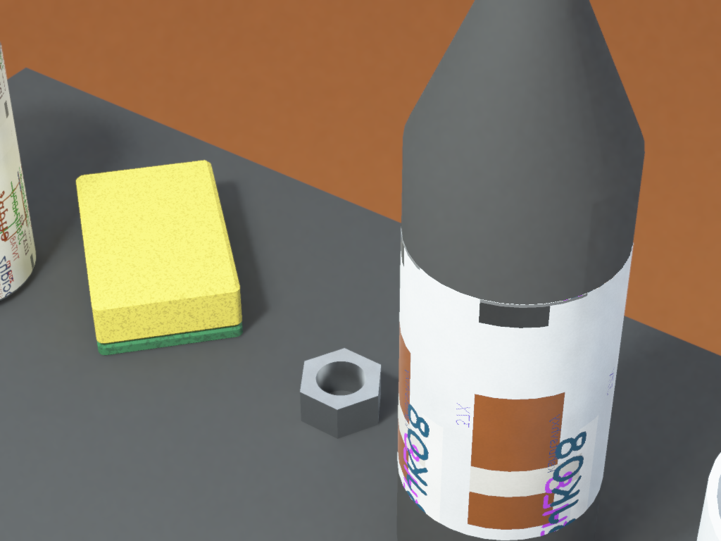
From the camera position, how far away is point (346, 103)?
2.419 m

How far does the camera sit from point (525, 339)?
0.522m

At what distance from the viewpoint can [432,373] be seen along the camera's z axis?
0.548m

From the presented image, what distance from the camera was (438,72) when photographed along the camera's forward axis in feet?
1.654

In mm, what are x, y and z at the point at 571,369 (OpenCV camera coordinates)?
(69, 32, 536)

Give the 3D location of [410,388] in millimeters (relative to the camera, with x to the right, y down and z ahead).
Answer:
(17, 41, 567)

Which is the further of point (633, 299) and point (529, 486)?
point (633, 299)

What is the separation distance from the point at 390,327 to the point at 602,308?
0.213m

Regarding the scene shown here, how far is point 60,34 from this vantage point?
8.437 feet

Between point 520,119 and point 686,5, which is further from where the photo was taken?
point 686,5

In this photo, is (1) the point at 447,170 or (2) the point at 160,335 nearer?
(1) the point at 447,170

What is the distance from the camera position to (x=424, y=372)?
1.809 feet

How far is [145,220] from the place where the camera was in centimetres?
74.4

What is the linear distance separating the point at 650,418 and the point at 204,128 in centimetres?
174.1

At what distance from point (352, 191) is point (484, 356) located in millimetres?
1732

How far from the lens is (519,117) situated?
482 mm

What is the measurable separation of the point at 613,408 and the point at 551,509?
0.402 ft
